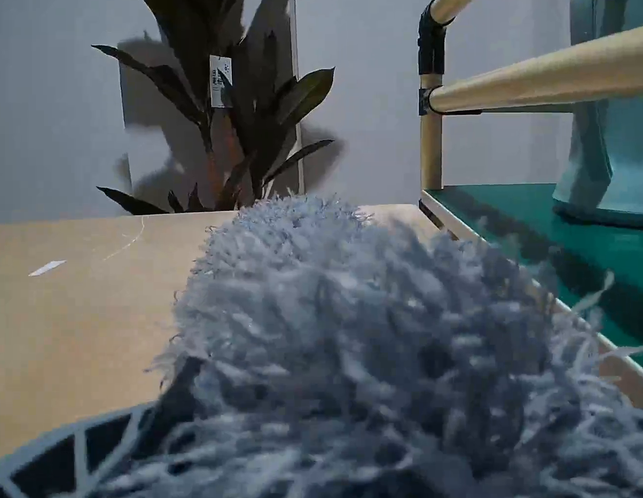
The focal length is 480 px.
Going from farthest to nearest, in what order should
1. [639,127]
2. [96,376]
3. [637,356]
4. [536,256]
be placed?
[639,127], [536,256], [96,376], [637,356]

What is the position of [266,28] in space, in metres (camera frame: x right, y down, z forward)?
(-0.161, -0.616, 1.324)

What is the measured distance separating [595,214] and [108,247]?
459 millimetres

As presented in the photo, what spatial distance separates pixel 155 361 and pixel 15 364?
0.076m

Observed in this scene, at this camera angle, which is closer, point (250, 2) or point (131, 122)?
point (250, 2)

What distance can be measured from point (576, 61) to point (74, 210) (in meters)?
1.733

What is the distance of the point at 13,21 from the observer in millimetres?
1491

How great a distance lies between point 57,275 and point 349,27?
1365mm

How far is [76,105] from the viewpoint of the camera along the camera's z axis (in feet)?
5.092

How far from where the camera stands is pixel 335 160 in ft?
5.271

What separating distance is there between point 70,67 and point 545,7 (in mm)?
1535

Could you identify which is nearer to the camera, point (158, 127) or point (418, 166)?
point (158, 127)

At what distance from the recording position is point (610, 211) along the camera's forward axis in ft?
1.164

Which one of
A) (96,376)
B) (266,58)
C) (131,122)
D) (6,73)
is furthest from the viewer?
(6,73)

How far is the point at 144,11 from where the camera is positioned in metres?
1.337

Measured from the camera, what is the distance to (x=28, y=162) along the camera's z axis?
1602 mm

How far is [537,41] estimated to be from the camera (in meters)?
1.472

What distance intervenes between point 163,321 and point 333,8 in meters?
1.460

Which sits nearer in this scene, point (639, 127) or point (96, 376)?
point (96, 376)

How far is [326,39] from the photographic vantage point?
152.0 centimetres

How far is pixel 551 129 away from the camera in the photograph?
1.426 meters

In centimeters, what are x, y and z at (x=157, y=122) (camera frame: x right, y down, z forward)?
(-47.9, -36.4, 139.9)

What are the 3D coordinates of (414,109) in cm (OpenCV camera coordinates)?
(30.0, -47.0, 156.2)
